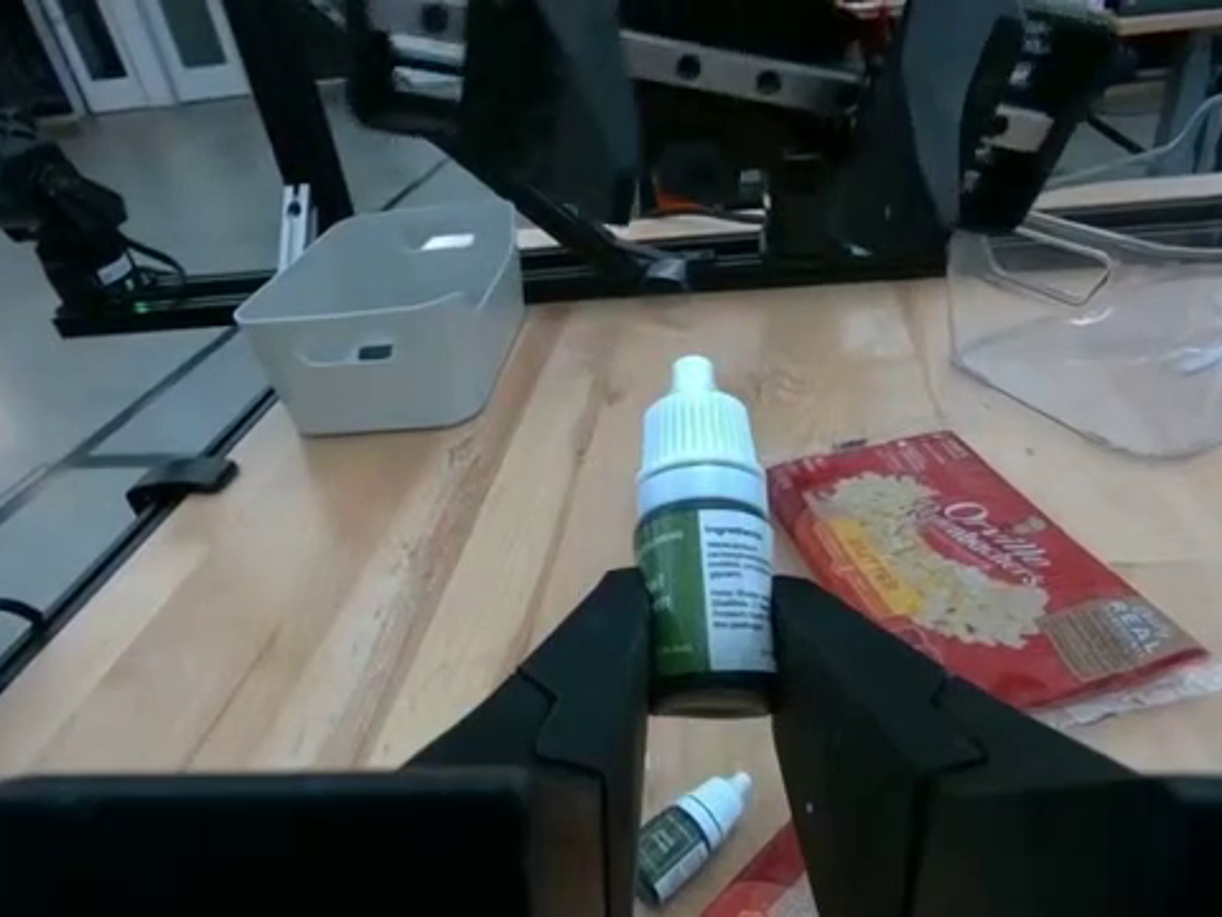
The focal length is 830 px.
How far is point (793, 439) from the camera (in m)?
0.44
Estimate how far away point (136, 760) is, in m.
0.31
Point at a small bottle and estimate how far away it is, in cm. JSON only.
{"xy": [701, 482], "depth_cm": 10.9}
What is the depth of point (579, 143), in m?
0.16
